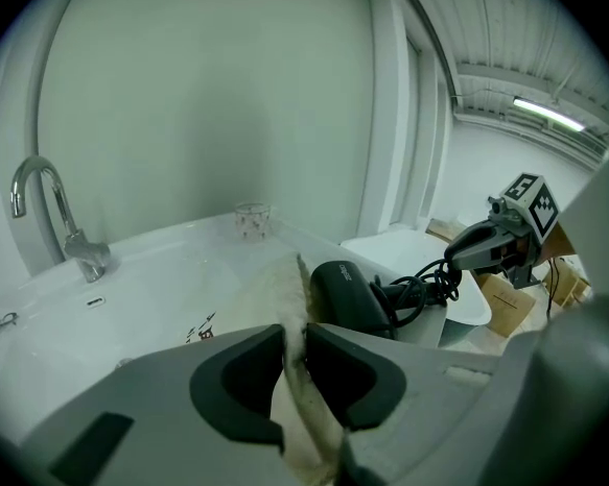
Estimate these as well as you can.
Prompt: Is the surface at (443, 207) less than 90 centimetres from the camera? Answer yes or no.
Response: No.

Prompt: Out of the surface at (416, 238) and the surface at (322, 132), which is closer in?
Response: The surface at (322, 132), it seems.

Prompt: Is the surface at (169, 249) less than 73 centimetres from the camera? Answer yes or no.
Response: Yes.

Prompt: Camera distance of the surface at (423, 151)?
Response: It's about 138.1 centimetres away.

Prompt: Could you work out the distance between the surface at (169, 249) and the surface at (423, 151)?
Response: That's roughly 222.8 centimetres.

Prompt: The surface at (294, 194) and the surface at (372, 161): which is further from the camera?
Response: Looks like the surface at (372, 161).

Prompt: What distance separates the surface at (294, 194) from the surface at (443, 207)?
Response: approx 276.6 centimetres

